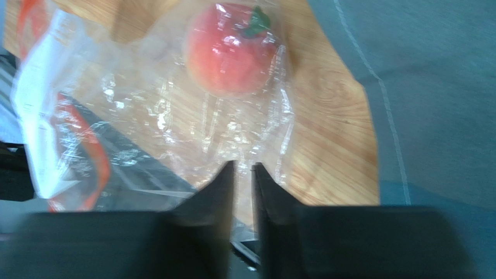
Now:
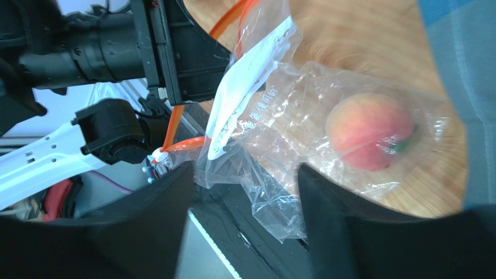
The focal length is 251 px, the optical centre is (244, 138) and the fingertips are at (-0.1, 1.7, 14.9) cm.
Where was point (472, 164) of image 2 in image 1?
[378, 133]
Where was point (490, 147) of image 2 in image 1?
[390, 111]
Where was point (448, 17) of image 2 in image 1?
out of view
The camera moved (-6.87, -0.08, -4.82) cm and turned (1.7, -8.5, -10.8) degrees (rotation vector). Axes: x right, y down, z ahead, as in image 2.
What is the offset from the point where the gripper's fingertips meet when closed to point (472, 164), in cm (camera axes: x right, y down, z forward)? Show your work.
In image 1: (378, 133)
Lens distortion: small
Corrected for the turn = (378, 133) rotated by (-1.7, 8.5, 10.8) degrees = (428, 172)
Disparity in x = 428 - 472 = -44 px
Pixels from centre = 428 - 244 = 184 px
Depth = (focal length * move right - pixels from centre * move ahead) / disparity = (251 * (-6.87) - 184 * (-4.82)) / (-44) = (-1724.37 - (-886.88)) / (-44) = -837.49 / (-44) = 19.0 cm
Right of the camera ≈ 17.5 cm
Down from the camera ≈ 2.0 cm
Offset = (right, down, depth) - fingertips = (17.5, 2.0, 19.0) - (-0.1, 1.7, 14.9) = (17.6, 0.3, 4.1) cm
Between the fingers? no
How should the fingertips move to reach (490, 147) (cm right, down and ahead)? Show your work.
In image 1: (390, 111)
Lens distortion: small
Corrected for the turn = (390, 111) rotated by (-1.7, 8.5, 10.8) degrees = (447, 150)
Disparity in x = 447 - 490 = -43 px
Pixels from centre = 447 - 244 = 203 px
Depth = (focal length * move right - pixels from centre * move ahead) / disparity = (251 * (-6.87) - 203 * (-4.82)) / (-43) = (-1724.37 - (-978.46)) / (-43) = -745.91 / (-43) = 17.3 cm
Right of the camera ≈ 17.2 cm
Down from the camera ≈ 0.6 cm
Offset = (right, down, depth) - fingertips = (17.2, 0.6, 17.3) - (-0.1, 1.7, 14.9) = (17.3, -1.1, 2.4) cm
Between the fingers? no
